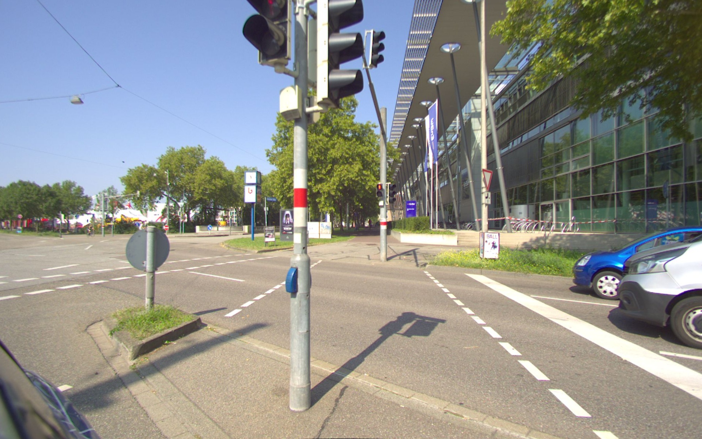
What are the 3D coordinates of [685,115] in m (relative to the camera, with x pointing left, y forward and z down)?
(-10.76, 11.54, -3.15)

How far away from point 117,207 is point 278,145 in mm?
42215

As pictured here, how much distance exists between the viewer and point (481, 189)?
12631mm

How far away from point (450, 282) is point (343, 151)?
2724 cm

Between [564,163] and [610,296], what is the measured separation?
2522 cm

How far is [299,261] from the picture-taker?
16188mm

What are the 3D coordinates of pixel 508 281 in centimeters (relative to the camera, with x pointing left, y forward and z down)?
(-465, 1041, 175)

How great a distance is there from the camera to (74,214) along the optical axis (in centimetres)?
6781

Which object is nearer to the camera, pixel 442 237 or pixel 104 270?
pixel 104 270

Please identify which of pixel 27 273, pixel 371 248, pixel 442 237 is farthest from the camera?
pixel 442 237

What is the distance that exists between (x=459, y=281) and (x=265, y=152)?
114 ft

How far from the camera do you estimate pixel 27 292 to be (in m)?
8.05

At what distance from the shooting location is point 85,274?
432 inches

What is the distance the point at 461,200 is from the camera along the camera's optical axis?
5596 centimetres

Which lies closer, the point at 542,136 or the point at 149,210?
the point at 542,136

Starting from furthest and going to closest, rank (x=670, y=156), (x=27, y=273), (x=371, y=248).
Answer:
1. (x=670, y=156)
2. (x=371, y=248)
3. (x=27, y=273)

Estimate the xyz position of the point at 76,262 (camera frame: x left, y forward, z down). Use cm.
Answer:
(1064, 1442, 168)

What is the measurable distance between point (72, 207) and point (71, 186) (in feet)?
13.9

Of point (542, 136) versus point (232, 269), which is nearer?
point (232, 269)

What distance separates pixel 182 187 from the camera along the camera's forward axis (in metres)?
79.5

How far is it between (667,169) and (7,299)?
4321 centimetres

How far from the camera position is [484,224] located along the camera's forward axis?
41.4ft

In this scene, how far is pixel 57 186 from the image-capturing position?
67.8m
